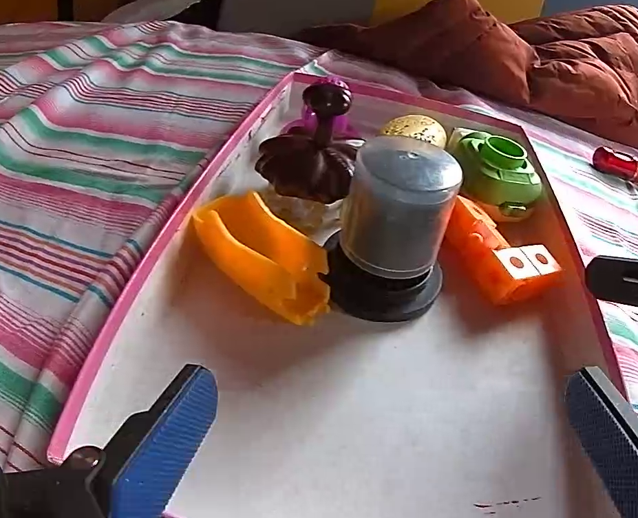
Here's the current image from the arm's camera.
The depth at the spot at (398,474) is five inches.
Checking the spot at (338,360) against the spot at (597,177), the one with less depth is the spot at (338,360).
In this image, the depth of the spot at (285,60) is roughly sixteen inches.
